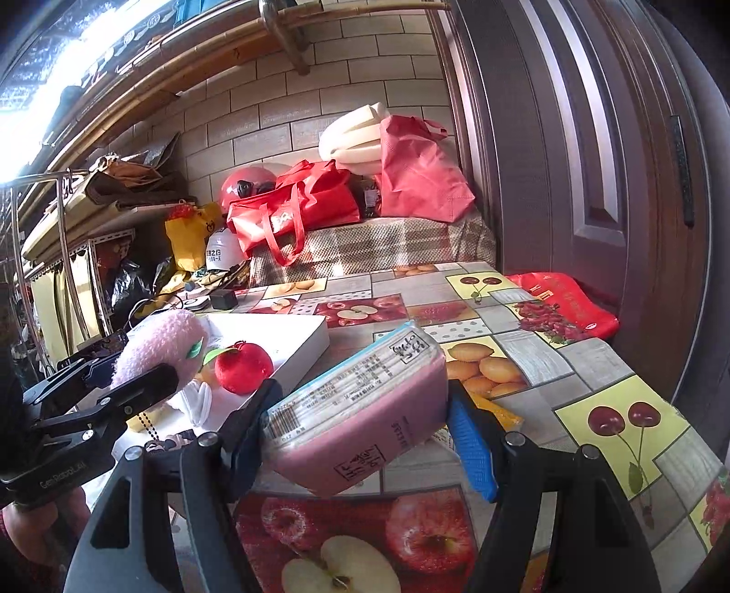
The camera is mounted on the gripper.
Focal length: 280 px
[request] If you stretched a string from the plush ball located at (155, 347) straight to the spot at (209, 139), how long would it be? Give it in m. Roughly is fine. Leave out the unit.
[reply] 1.31
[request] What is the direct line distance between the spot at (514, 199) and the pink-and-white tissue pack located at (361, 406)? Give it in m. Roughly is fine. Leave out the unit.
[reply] 0.81
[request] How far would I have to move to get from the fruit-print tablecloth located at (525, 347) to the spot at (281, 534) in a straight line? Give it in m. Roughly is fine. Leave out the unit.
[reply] 0.32
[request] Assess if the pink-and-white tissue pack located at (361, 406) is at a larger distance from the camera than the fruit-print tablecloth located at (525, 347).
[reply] Nope
